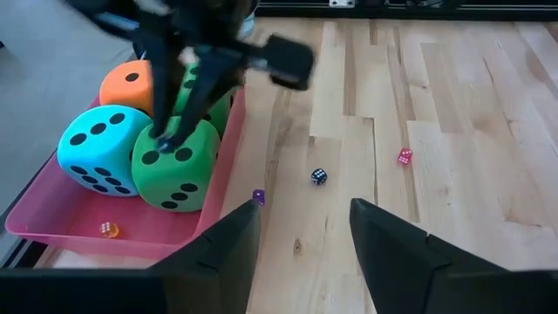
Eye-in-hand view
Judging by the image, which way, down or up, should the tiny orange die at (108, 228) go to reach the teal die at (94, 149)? Up.
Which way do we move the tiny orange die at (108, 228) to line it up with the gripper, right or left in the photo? Right.
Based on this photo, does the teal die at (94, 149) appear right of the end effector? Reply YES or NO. NO.
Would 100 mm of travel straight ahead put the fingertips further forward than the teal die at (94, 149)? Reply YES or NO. NO.
